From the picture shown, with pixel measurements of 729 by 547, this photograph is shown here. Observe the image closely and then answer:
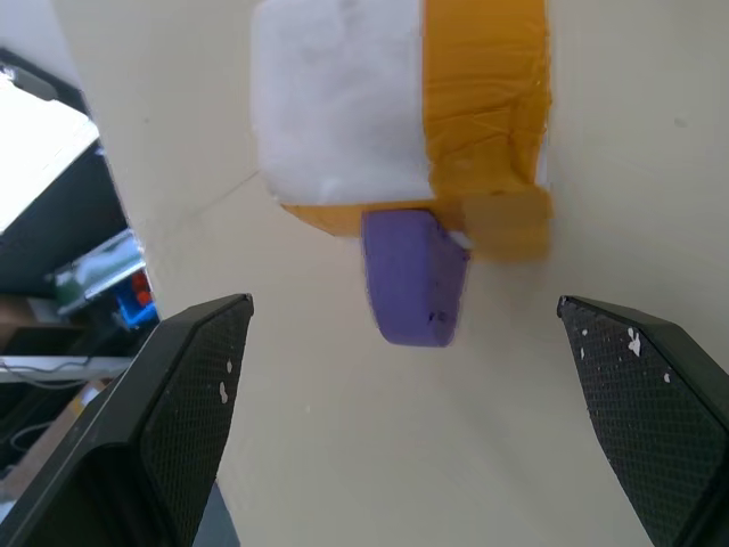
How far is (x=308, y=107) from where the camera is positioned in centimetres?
13.2

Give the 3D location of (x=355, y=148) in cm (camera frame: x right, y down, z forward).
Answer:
(-0.2, -3.7, 12.9)

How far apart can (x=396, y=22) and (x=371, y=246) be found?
6.7 centimetres

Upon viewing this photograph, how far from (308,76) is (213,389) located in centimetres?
9.6

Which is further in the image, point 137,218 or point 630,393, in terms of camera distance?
point 137,218

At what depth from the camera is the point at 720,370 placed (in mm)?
67

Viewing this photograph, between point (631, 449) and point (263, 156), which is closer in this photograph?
point (631, 449)

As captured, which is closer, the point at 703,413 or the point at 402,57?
the point at 703,413

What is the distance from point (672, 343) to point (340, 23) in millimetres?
118

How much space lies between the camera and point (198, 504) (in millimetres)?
71

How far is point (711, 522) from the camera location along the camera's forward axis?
63mm

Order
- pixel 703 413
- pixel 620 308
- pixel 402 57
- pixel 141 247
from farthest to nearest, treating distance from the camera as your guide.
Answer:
pixel 141 247
pixel 402 57
pixel 620 308
pixel 703 413

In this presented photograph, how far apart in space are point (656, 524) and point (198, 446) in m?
0.073

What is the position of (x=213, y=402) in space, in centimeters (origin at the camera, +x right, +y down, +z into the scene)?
(-2.6, 2.2, 7.8)

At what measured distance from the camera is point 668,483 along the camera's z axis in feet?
0.222

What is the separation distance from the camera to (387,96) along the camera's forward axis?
0.402 feet

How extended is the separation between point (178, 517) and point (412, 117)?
0.336 feet

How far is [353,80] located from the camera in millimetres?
127

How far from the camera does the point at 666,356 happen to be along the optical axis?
0.069 metres

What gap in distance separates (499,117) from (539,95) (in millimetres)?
11

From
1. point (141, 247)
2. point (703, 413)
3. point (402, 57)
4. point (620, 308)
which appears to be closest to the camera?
point (703, 413)

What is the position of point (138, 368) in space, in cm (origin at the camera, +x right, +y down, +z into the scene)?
(-3.4, 1.4, 6.7)

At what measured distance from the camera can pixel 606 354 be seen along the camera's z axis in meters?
0.085
